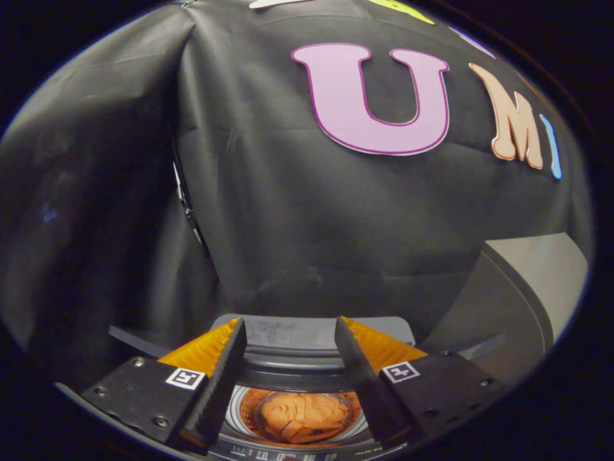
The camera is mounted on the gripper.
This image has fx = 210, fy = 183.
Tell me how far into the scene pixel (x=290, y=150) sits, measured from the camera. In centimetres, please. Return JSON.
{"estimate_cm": 25.3}
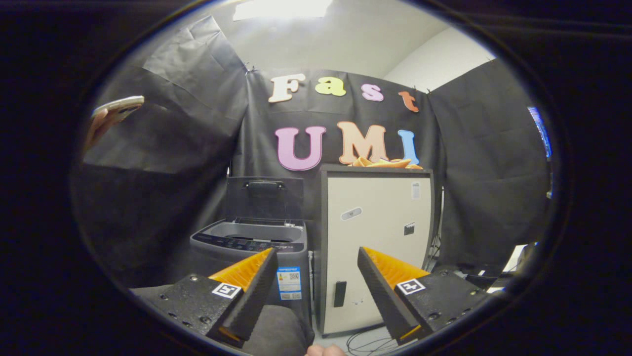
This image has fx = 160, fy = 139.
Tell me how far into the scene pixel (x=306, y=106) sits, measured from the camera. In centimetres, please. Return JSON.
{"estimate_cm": 92.5}
